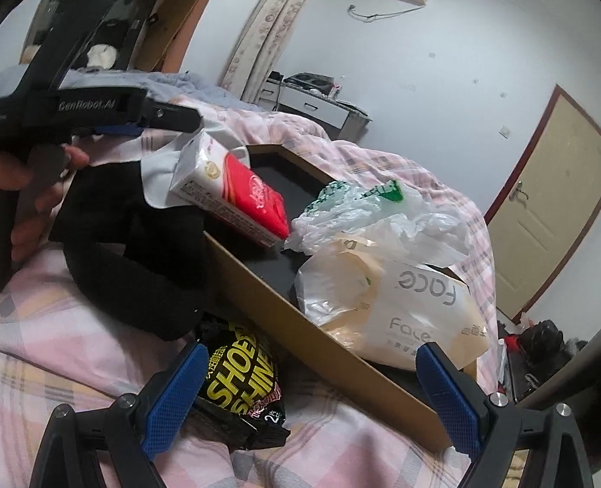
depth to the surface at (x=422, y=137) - 177.6 centimetres
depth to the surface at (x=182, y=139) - 21.8 centimetres
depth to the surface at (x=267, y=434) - 10.8 centimetres
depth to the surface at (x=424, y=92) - 164.7 centimetres
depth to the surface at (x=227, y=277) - 14.9 centimetres
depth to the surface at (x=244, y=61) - 150.7 centimetres
